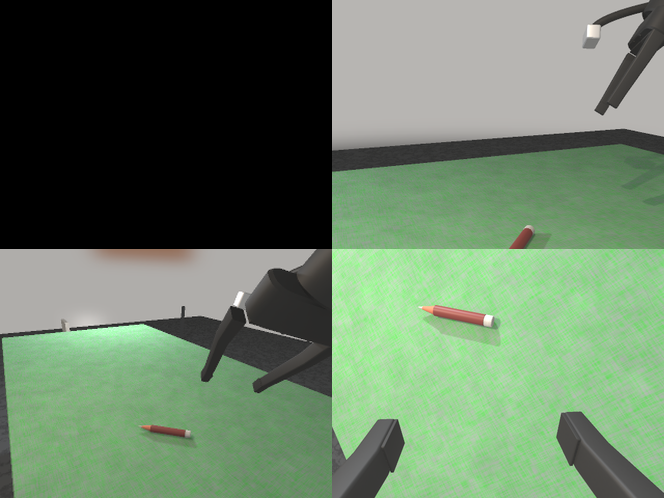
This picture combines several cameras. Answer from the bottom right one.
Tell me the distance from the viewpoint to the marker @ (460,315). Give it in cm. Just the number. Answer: 31.6
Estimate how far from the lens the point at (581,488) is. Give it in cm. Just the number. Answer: 30.0
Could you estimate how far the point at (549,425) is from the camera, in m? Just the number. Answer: 0.309
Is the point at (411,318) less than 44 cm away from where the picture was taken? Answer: yes
